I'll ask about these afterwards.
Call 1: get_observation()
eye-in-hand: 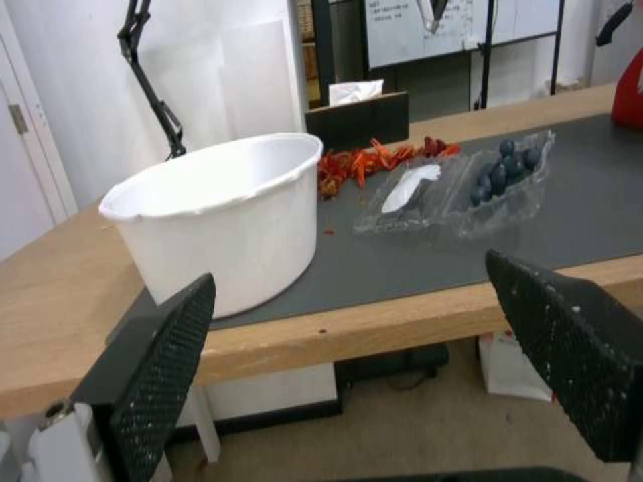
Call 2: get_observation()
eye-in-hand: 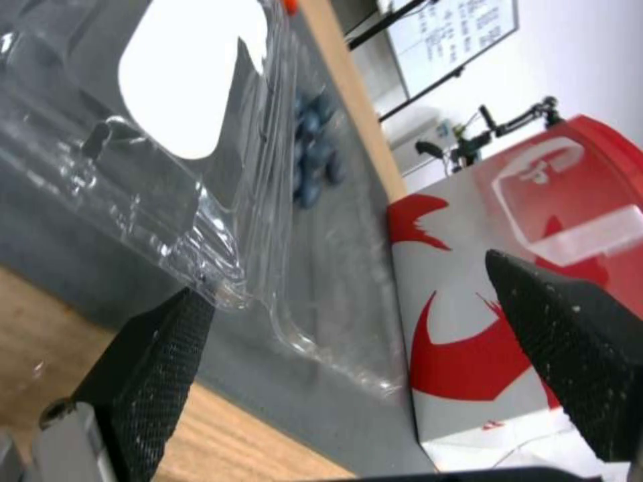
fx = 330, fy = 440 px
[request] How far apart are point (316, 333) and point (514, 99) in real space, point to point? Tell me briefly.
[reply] From point (316, 333) to point (514, 99) it is 323.1cm.
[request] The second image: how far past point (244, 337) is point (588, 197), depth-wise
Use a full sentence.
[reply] How much farther point (588, 197) is than point (244, 337) from the camera: 18.4cm.
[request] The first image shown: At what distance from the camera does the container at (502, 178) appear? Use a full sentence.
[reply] The distance between the lens and the container at (502, 178) is 40.3cm.
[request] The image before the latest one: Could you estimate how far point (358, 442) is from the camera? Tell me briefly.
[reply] The picture puts point (358, 442) at a depth of 110.4cm.
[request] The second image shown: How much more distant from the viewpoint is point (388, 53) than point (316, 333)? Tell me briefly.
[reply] Point (388, 53) is farther from the camera than point (316, 333) by 252.2cm.
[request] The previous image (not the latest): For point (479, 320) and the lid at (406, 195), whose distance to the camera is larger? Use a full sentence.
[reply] Out of point (479, 320) and the lid at (406, 195), the one further from the camera is the lid at (406, 195).
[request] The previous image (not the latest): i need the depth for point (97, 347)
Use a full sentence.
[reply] From where the picture was taken, point (97, 347) is about 31.1cm away.
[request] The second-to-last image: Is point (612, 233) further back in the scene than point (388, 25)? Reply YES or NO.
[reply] NO
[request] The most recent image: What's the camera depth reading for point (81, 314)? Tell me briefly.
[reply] The estimated depth of point (81, 314) from the camera is 9.7cm.
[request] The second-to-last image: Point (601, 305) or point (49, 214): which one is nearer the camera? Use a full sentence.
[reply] Of point (49, 214) and point (601, 305), the one nearer the lens is point (601, 305).
